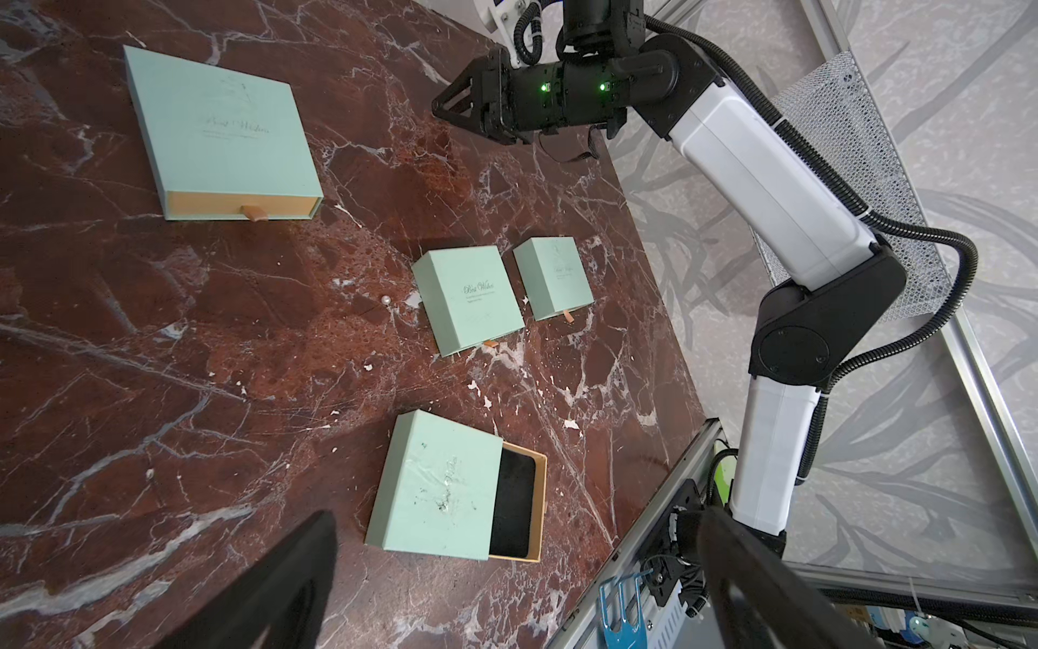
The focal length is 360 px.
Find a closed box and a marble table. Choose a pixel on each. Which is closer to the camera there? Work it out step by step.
Closed box: pixel (466, 300), depth ≈ 35.1 cm
Marble table: pixel (168, 366), depth ≈ 22.3 cm
Comparison: 22.3 < 35.1
Closer: marble table
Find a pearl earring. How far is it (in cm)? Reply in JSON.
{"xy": [386, 302], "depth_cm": 33.4}
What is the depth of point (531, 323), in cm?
46.0
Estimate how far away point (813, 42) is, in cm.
58.4
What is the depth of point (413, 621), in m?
0.28
